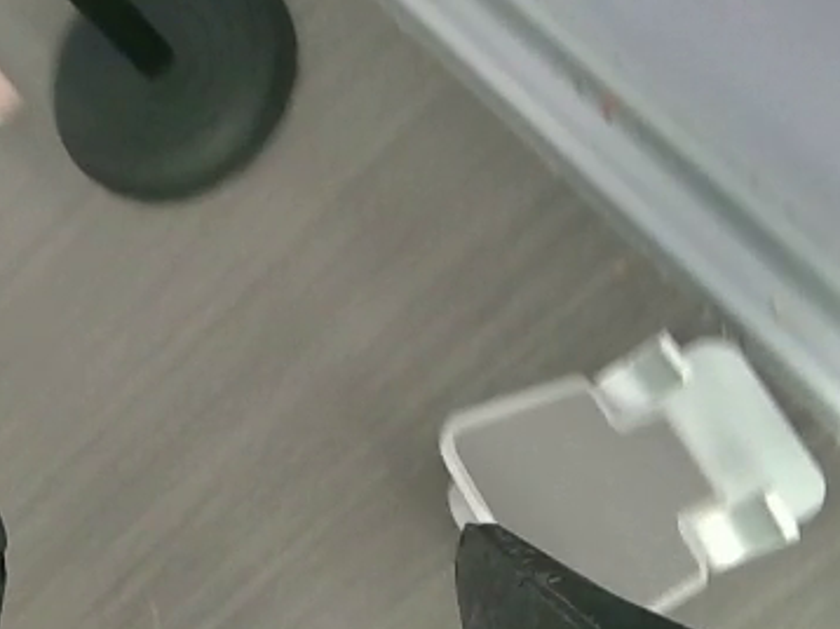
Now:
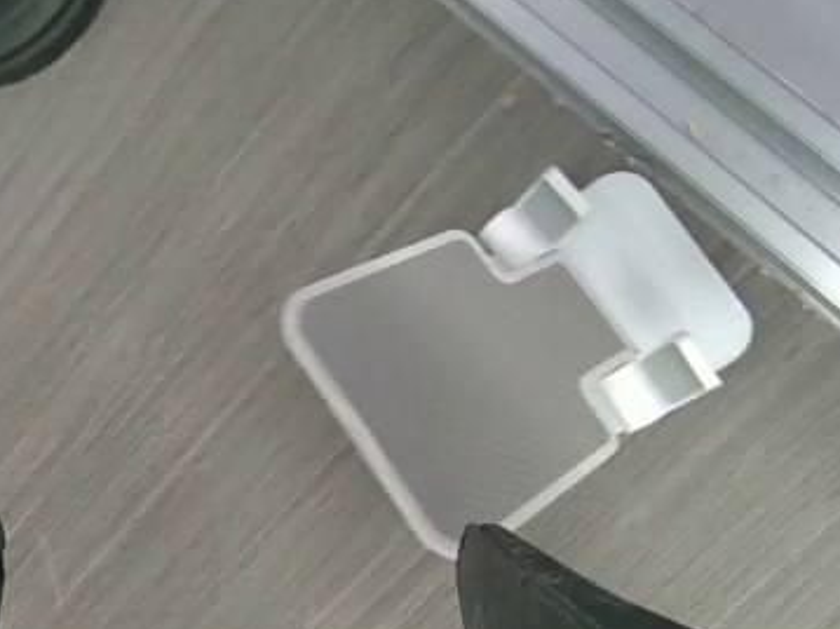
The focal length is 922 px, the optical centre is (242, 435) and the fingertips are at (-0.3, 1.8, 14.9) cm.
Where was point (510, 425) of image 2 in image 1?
[619, 552]
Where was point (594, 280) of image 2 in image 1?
[692, 436]
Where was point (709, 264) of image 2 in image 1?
[791, 431]
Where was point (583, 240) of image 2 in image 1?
[684, 400]
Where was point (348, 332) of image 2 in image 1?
[492, 458]
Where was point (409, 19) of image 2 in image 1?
[536, 192]
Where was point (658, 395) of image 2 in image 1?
[743, 538]
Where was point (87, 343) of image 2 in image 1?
[219, 436]
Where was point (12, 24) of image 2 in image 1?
[184, 155]
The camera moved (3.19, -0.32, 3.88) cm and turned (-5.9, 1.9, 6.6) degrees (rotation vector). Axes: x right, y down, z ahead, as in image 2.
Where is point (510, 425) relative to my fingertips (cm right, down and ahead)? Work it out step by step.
Same point in image 1: (619, 552)
Lens distortion: small
Corrected for the turn = (619, 552) rotated by (5.9, -1.9, -6.6) degrees = (587, 414)
Shift in x = 587 - 510 = 77 px
Pixels from centre = 587 - 242 = 345 px
Depth = (focal length * move right - pixels from centre * move ahead) / shift = (922 * 3.19 - 345 * 3.88) / 77 = (2941.18 - 1338.6) / 77 = 1602.58 / 77 = 20.8 cm
Right of the camera = (x - centre x) * depth / focal length = (510 - 242) * 20.8 / 922 = 6.0 cm
Down from the camera = (y - centre y) * depth / focal length = (425 - 435) * 20.8 / 922 = -0.2 cm
From the fingertips = (right, down, depth) - fingertips = (6.0, -0.2, 20.8) - (-0.3, 1.8, 14.9) = (6.3, -2.0, 5.9) cm
Between the fingers? no
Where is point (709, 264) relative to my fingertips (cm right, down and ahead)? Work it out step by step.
Same point in image 1: (791, 431)
Lens distortion: small
Corrected for the turn = (791, 431) rotated by (5.9, -1.9, -6.6) degrees = (746, 276)
Shift in x = 746 - 709 = 37 px
Pixels from centre = 746 - 242 = 504 px
Depth = (focal length * move right - pixels from centre * move ahead) / shift = (922 * 3.19 - 504 * 3.88) / 37 = (2941.18 - 1955.52) / 37 = 985.66 / 37 = 26.6 cm
Right of the camera ≈ 13.7 cm
Down from the camera ≈ -5.0 cm
From the fingertips = (right, down, depth) - fingertips = (13.7, -5.0, 26.6) - (-0.3, 1.8, 14.9) = (14.0, -6.8, 11.7) cm
Between the fingers? no
